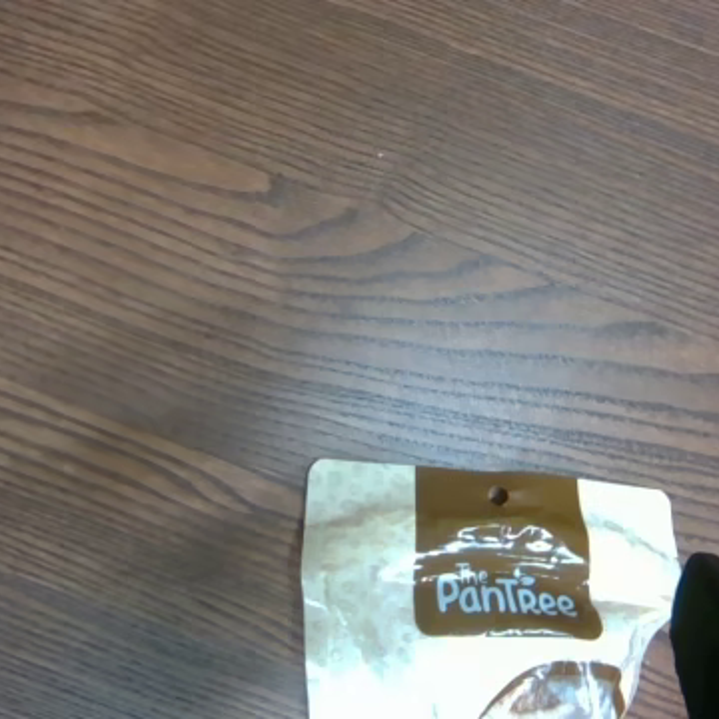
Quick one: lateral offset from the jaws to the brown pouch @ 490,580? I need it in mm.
65 mm right, approximately.

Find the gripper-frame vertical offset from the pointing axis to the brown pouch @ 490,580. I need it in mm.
You'd move 111 mm down.

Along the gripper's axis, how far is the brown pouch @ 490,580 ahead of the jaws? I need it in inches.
4.5 in along the approach axis.

